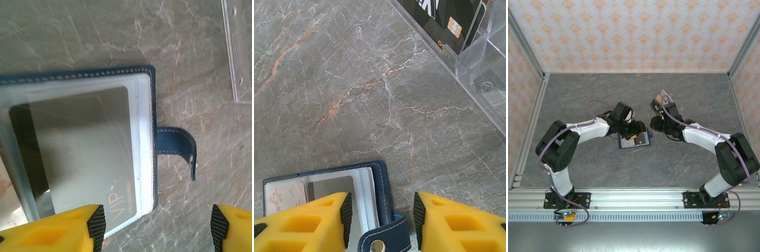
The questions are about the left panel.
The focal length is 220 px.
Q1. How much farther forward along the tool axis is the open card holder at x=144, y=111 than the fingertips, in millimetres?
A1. 53mm

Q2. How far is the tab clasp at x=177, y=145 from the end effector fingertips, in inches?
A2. 3.1in

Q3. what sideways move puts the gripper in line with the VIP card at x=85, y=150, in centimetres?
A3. 3.6cm to the left

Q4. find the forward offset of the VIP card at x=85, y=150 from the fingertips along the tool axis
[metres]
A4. 0.025m

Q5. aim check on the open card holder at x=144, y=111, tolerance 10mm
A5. no

